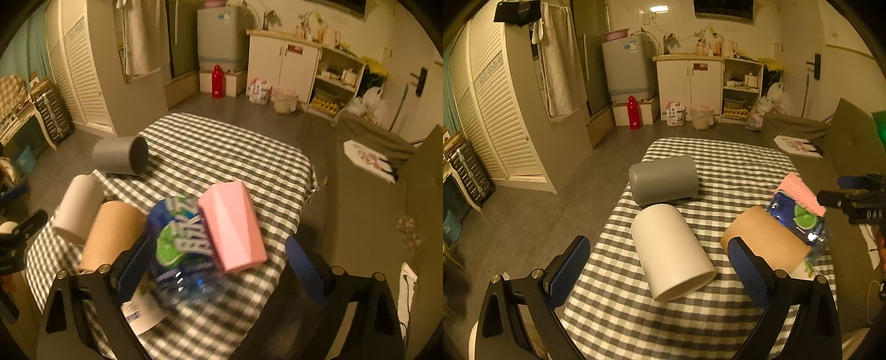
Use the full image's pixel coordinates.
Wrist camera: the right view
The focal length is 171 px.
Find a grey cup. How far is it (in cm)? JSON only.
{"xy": [663, 179], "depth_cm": 24.7}
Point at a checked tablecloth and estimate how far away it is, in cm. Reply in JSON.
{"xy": [734, 169], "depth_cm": 34.2}
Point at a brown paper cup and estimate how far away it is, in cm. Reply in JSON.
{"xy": [764, 238], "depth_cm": 13.7}
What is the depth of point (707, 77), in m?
1.469
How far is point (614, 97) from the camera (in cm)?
170.1
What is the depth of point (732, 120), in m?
1.733
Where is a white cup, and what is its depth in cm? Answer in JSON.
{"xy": [670, 252], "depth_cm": 15.1}
